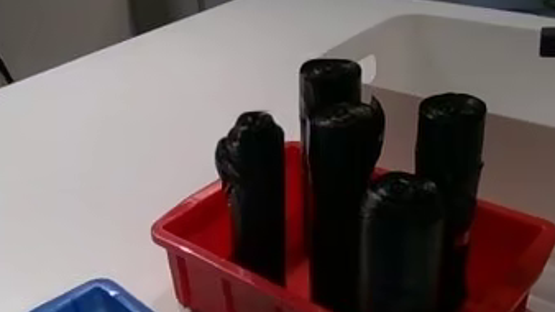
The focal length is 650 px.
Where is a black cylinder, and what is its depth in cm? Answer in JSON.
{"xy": [248, 156], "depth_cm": 40.3}
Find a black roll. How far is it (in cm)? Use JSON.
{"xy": [449, 145], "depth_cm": 38.8}
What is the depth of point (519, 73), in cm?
65.8
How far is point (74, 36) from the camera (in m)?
3.018
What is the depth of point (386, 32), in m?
0.701
